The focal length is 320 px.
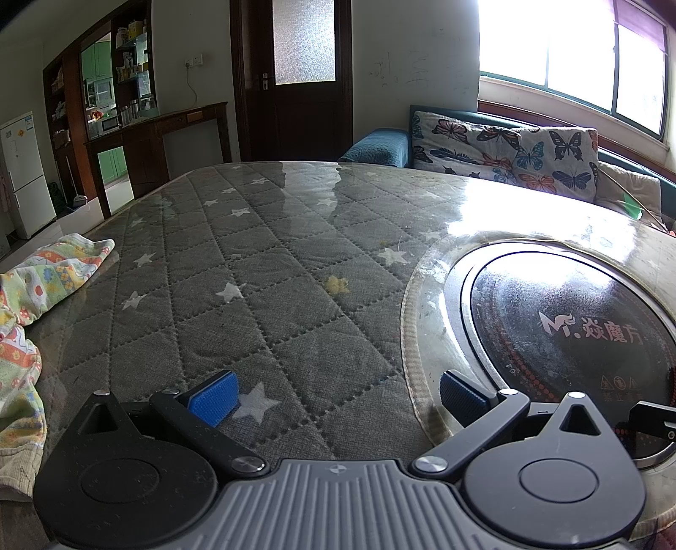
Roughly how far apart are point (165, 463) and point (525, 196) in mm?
526

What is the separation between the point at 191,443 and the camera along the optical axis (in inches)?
2.58

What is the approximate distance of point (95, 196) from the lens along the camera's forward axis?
2.664 meters

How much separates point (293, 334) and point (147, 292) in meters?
0.140

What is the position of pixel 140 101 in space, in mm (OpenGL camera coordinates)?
(-1564, 1526, -1719)

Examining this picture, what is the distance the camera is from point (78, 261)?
250mm

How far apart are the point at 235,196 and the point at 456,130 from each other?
148.5 centimetres

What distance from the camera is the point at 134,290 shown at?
0.230 metres

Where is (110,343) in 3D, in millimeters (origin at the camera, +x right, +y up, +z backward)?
(-165, -33, -180)

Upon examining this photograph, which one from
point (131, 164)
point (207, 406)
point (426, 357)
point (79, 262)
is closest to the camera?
point (207, 406)

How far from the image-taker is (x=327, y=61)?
70.56 inches

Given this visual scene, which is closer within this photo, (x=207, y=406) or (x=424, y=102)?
(x=207, y=406)

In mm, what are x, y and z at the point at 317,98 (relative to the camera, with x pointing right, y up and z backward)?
(-155, 1382, -1867)

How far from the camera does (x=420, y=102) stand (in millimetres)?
1582

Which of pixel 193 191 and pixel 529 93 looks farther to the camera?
pixel 529 93

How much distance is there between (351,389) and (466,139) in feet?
5.495

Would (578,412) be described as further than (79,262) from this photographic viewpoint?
No

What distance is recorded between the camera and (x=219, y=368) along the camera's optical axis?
16.7 centimetres

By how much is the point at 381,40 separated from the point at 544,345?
2.012 m

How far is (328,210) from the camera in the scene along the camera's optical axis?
0.338m

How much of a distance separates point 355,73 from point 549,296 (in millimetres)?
1947

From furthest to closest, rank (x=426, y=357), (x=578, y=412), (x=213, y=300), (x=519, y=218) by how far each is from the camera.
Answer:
(x=519, y=218)
(x=213, y=300)
(x=426, y=357)
(x=578, y=412)

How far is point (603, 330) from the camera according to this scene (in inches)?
7.33
